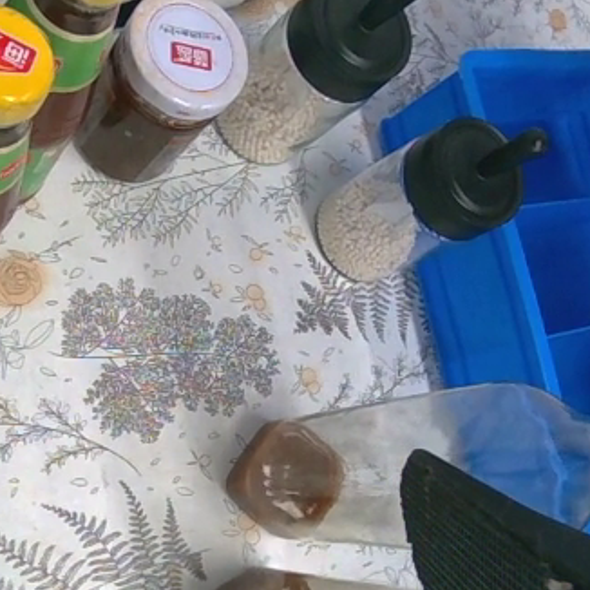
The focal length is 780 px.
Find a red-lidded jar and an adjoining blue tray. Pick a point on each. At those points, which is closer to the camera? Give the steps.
Red-lidded jar: pixel (174, 75), depth ≈ 35.4 cm
Adjoining blue tray: pixel (585, 304), depth ≈ 57.3 cm
Comparison: 35.4 < 57.3
Closer: red-lidded jar
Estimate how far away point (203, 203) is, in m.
0.46
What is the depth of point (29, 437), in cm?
39.6
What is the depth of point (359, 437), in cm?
34.9
